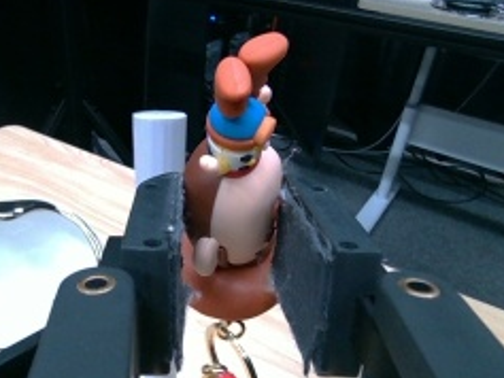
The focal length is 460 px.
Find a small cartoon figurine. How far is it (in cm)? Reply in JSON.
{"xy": [232, 170], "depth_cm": 9.2}
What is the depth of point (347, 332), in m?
0.079
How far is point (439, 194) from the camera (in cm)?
176.3
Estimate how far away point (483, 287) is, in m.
1.356
